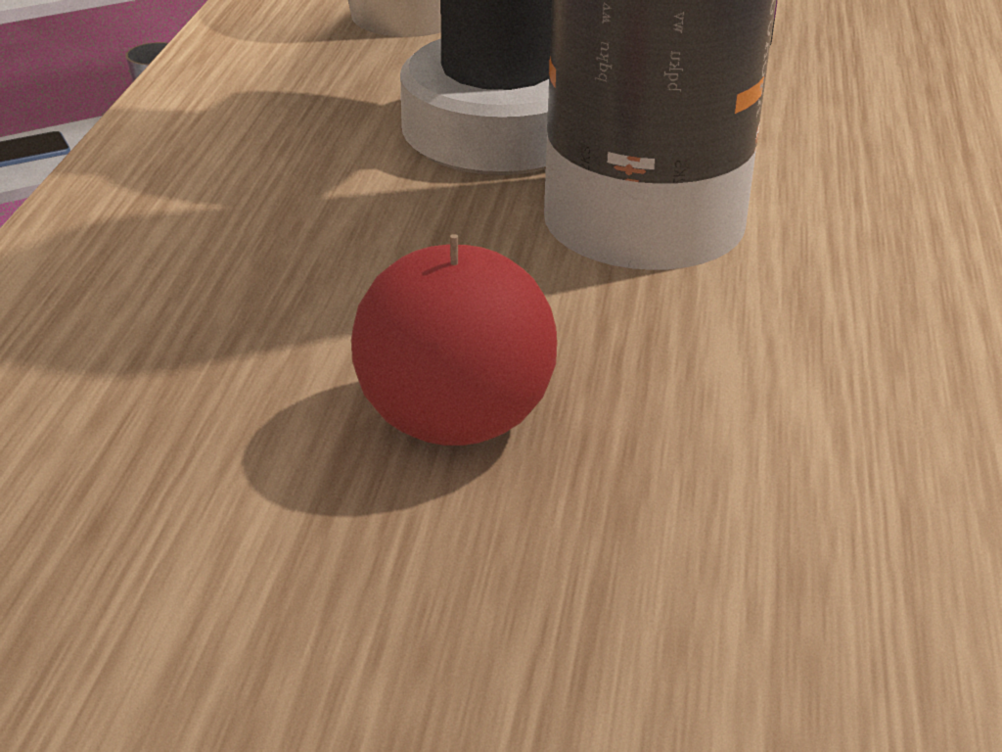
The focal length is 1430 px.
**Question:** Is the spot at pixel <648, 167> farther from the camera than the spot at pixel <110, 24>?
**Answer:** Nope

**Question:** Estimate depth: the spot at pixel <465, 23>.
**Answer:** About 63.5 centimeters

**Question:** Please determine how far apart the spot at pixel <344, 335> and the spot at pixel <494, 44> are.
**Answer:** About 16.8 centimeters

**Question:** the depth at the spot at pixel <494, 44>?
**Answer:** About 63.5 centimeters

